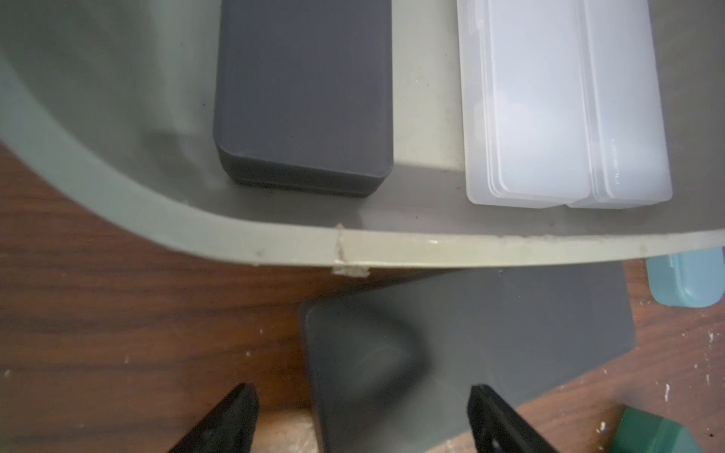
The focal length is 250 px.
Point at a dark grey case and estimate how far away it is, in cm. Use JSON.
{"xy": [303, 109], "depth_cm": 9.8}
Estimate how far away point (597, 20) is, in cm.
16.5
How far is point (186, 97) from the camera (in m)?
0.11
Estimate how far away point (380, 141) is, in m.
0.11
